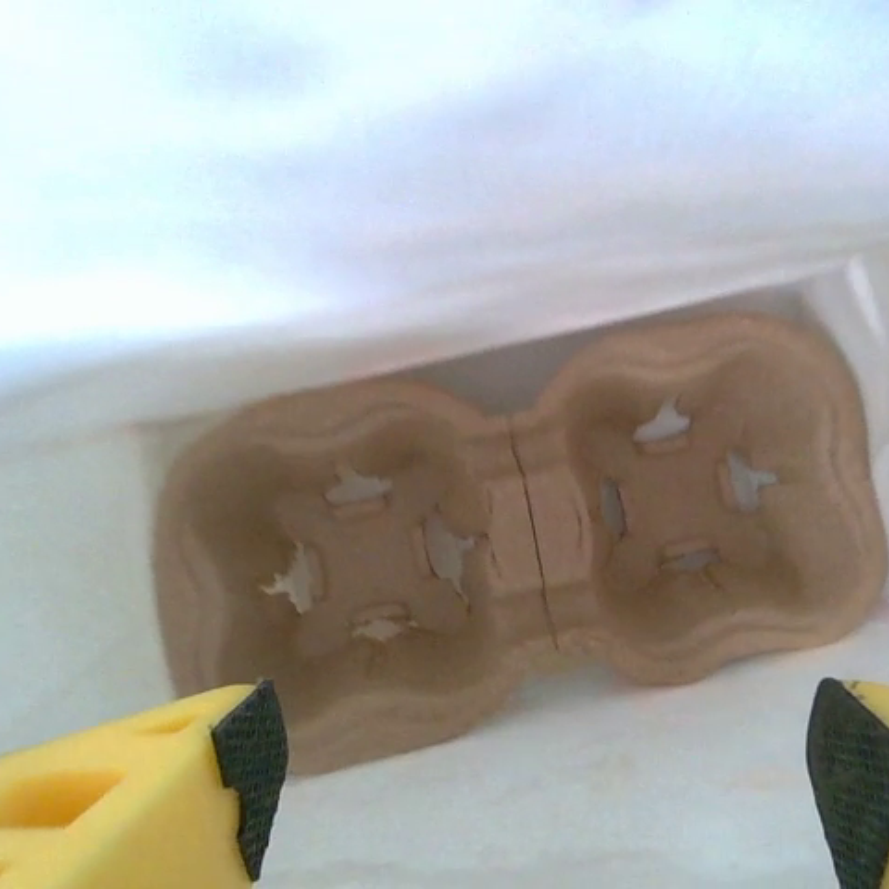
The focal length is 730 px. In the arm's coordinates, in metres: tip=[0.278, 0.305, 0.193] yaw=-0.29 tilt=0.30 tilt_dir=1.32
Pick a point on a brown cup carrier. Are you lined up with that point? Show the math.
Brown cup carrier: at (526, 528)
Going straight down, the gripper lands at: (548, 501)
Error right in the image ≈ -0.006 m
Error up in the image ≈ -0.008 m
Image right, in the arm's axes = (cos(yaw), sin(yaw)) = (cos(-0.29), sin(-0.29)) = (0.958, -0.286)
Image up, in the arm's axes = (-sin(yaw), cos(yaw)) = (0.286, 0.958)
Move = error right × image right + error up × image up = -0.006 × (0.958, -0.286) + (-0.008) × (0.286, 0.958) = (-0.008, -0.006) m
New position = tip + move = (0.278, 0.305) + (-0.008, -0.006) = (0.270, 0.299) m
Distance to move = √((-0.008)² + (-0.006)²) = 0.010 m
Lined up (within 0.02 m)? 0.010 < 0.02, so yes
